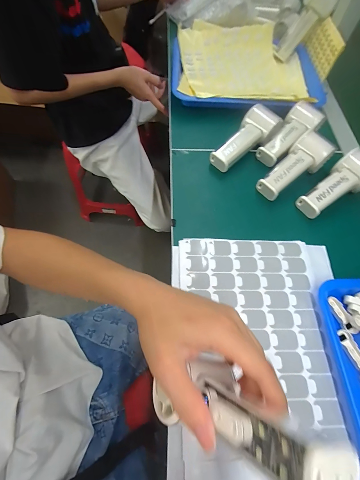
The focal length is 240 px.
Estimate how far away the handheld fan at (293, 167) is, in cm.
42.6
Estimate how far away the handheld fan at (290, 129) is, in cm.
45.6
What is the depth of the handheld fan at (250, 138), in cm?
44.8
